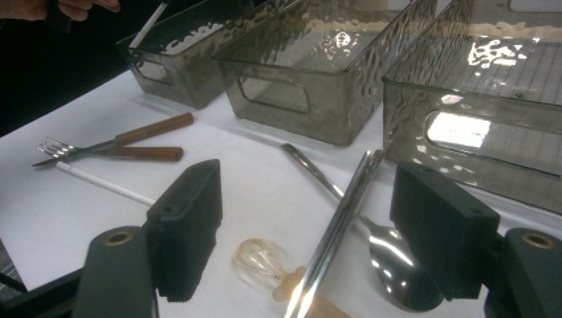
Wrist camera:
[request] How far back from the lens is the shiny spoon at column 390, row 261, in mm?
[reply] 177 millimetres
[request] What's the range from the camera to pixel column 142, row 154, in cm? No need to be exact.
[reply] 32 centimetres
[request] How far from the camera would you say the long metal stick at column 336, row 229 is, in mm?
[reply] 188 millimetres
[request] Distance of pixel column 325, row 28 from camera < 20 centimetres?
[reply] No
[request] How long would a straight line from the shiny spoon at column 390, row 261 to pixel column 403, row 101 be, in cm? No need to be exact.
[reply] 11 centimetres
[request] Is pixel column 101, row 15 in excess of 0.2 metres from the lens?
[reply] Yes
